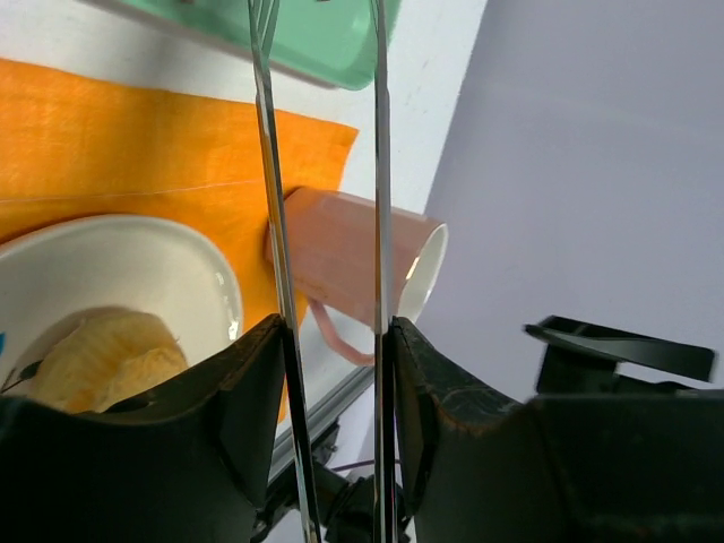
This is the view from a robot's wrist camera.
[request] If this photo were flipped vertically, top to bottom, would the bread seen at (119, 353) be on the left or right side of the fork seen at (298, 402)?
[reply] Left.
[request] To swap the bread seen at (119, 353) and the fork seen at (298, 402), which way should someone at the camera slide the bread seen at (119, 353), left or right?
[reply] Right.
